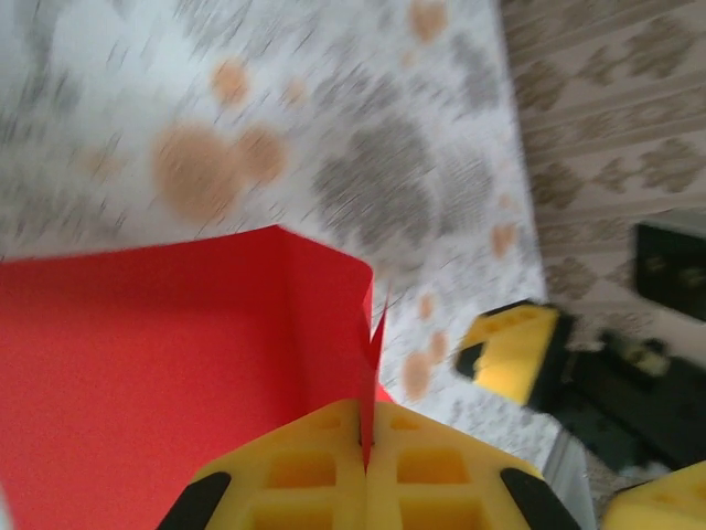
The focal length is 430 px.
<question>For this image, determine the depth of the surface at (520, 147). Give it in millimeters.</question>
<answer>568 millimeters</answer>
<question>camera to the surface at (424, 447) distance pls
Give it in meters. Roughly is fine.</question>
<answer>0.07 meters</answer>
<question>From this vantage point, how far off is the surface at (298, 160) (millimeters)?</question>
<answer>253 millimeters</answer>
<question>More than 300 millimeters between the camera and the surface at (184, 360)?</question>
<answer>no</answer>
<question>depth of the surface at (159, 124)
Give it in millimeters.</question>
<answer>189 millimeters</answer>
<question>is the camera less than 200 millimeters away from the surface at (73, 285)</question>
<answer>yes</answer>
